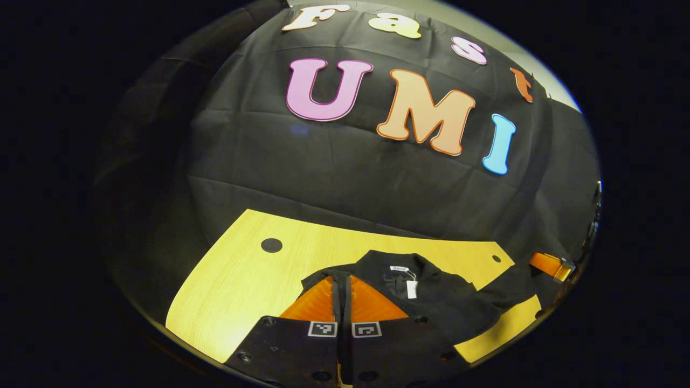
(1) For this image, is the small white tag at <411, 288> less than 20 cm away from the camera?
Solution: no
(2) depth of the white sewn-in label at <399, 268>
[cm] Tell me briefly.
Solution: Approximately 35.5 cm.
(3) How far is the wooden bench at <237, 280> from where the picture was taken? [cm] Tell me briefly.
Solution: Roughly 23.4 cm from the viewpoint.
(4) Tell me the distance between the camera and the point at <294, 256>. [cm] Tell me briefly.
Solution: It's about 33.6 cm away.
